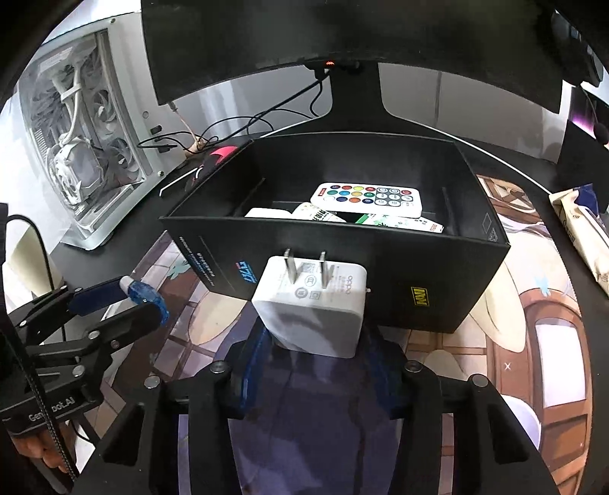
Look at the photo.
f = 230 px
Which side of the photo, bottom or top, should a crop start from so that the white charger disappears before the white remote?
Bottom.

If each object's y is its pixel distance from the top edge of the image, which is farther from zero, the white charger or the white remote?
The white charger.

